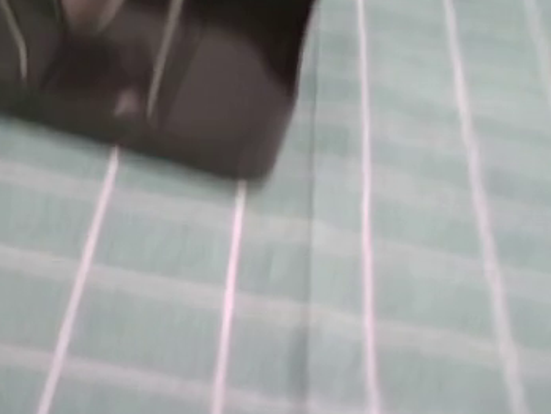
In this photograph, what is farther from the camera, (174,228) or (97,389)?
(174,228)

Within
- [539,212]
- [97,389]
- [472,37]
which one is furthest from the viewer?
[472,37]

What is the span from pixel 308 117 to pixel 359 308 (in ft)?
0.35

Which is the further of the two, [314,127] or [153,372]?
[314,127]

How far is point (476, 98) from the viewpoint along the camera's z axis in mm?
448

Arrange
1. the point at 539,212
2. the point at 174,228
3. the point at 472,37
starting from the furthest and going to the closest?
the point at 472,37 > the point at 539,212 > the point at 174,228

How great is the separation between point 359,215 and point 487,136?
9.3 centimetres

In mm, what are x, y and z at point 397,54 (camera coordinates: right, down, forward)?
(57, -72, 461)

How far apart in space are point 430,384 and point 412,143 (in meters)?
0.13

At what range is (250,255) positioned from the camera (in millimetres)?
334

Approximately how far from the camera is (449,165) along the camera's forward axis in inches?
15.89

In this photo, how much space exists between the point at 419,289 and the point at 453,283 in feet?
0.05

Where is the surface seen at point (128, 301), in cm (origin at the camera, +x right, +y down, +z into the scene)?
(-4.7, 3.0, 30.4)

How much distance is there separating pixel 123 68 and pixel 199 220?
0.09 meters

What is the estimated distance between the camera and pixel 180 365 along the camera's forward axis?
11.41 inches

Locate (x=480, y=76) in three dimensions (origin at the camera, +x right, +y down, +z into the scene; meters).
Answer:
(0.097, -0.062, 0.464)

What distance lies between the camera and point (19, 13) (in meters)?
0.41

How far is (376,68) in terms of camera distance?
0.45 m

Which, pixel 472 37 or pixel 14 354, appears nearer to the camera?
pixel 14 354

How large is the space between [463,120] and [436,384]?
15.8 centimetres

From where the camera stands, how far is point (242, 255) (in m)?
0.33

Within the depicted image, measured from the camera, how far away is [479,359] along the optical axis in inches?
12.74

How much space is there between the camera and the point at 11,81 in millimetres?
346
